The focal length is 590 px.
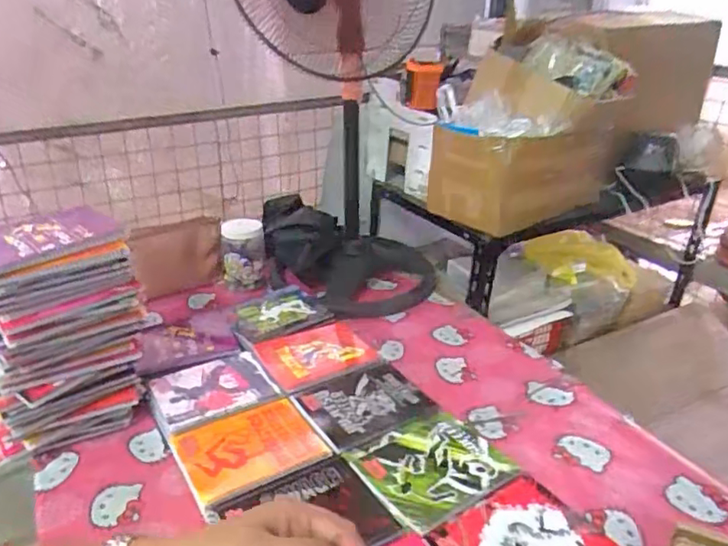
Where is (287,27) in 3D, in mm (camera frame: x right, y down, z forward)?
(-142, -451, 1075)

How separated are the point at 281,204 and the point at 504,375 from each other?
0.725 m

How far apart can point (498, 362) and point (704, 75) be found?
1034 mm

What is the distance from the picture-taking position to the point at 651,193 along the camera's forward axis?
154.9 cm

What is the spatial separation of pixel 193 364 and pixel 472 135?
719 millimetres

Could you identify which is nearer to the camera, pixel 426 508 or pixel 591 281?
pixel 426 508

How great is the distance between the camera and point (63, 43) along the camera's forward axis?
1.810m

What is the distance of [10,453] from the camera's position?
33.73 inches

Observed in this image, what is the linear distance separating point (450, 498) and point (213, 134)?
98.8cm

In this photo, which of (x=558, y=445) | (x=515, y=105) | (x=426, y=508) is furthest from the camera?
(x=515, y=105)

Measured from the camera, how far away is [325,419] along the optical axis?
0.930 meters

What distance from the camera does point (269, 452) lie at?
85.9 cm

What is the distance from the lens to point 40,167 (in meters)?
1.248

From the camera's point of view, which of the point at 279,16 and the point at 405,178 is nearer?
the point at 279,16

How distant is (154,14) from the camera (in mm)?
2366

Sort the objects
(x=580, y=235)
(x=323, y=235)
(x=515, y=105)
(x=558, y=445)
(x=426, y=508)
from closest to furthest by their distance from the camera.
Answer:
(x=426, y=508) → (x=558, y=445) → (x=515, y=105) → (x=323, y=235) → (x=580, y=235)

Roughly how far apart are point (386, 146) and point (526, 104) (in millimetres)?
455

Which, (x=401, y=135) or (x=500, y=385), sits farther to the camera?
(x=401, y=135)

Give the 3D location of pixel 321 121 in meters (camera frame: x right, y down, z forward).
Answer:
(-0.122, -0.435, 1.678)

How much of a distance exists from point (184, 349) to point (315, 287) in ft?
1.482

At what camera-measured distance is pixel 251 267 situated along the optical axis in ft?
4.491

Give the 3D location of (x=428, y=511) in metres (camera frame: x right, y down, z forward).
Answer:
(0.084, 0.313, 0.780)

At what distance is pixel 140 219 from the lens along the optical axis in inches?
53.92
